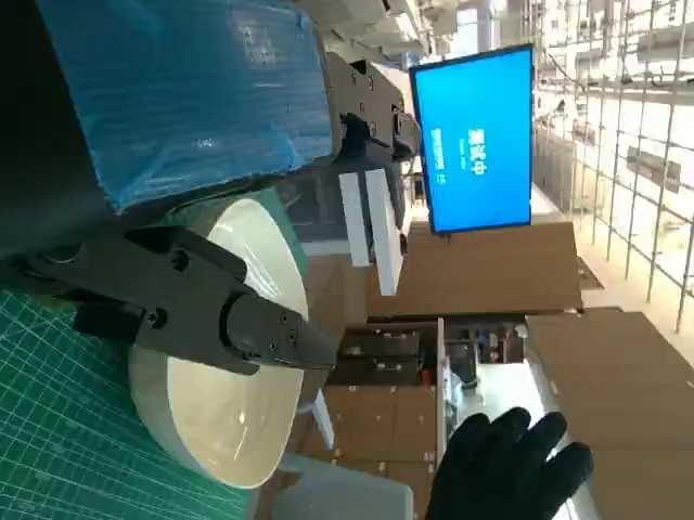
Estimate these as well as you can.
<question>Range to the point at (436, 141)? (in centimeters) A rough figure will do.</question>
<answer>136cm</answer>
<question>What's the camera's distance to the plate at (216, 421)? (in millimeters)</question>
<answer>392mm</answer>
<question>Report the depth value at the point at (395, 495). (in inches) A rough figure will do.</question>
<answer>38in</answer>
